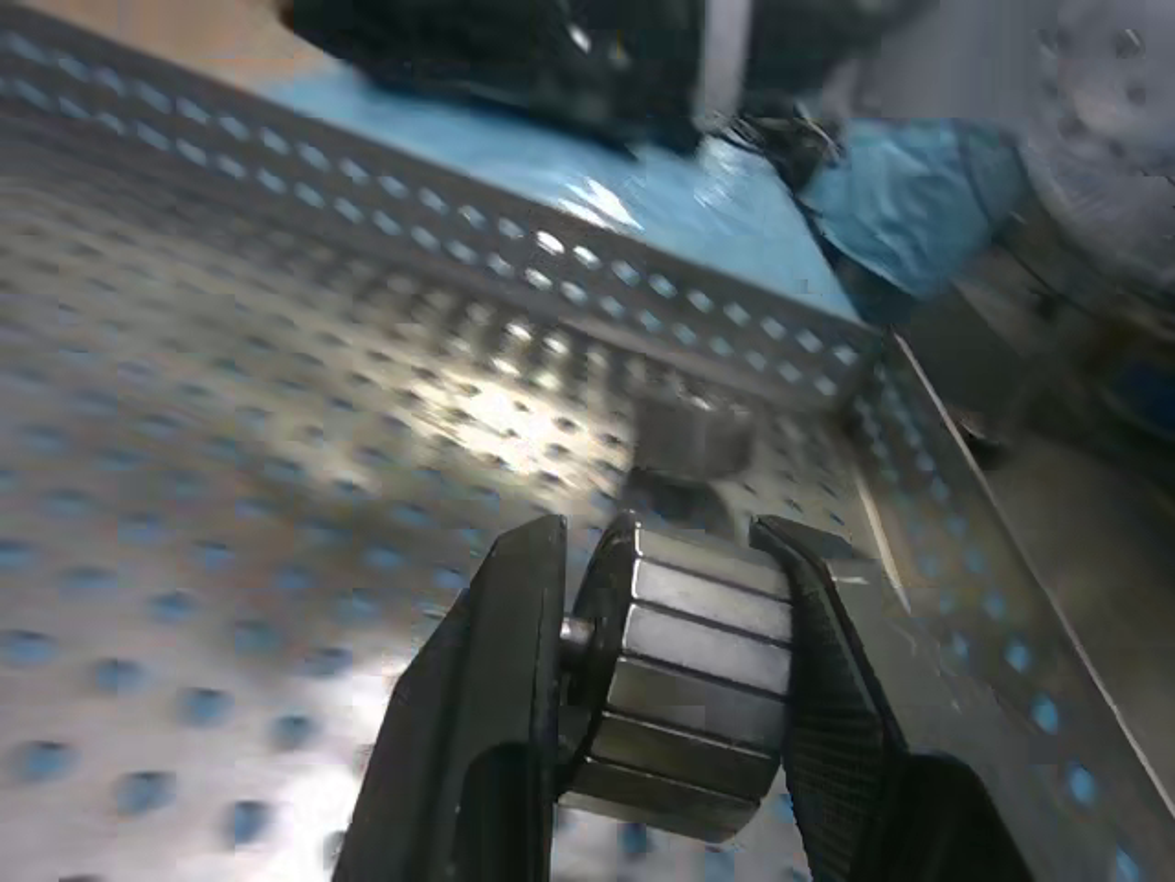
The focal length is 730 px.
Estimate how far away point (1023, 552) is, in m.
0.196
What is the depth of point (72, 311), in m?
0.193
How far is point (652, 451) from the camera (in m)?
0.203
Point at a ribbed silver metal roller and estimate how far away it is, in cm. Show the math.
Pixel: (680, 633)
Edges: (640, 820), (710, 538)
Size in pixels = √((710 - 640)² + (820 - 538)²) = 291 px
Physical size ≈ 3.2 cm
Distance = focal length × physical size / size in pixels = 730 × 3.2 / 291 = 8.0 cm
